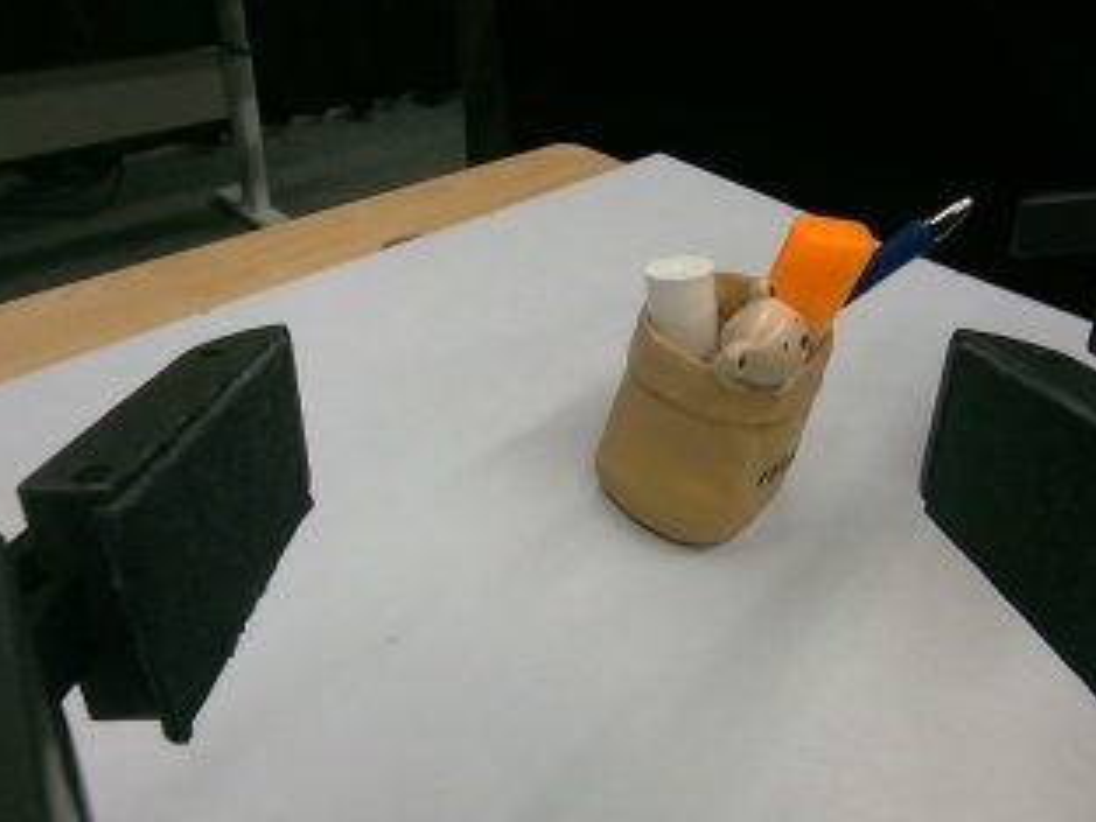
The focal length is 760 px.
<question>How wide should I open the fingers to get around the white cylinder near (x=681, y=274)? In millimetres, please. No need to be exact.</question>
<answer>23 mm</answer>
<question>How far is the small tan pouch near (x=698, y=449) from where the picture was taken? In millimetres, please. No need to be exact.</question>
<answer>269 mm</answer>
<question>Estimate, in the real 3D scene, the distance from the white cylinder near (x=681, y=274) to the blue pen near (x=919, y=236). In millimetres, please. No need to be exact.</question>
<answer>84 mm</answer>
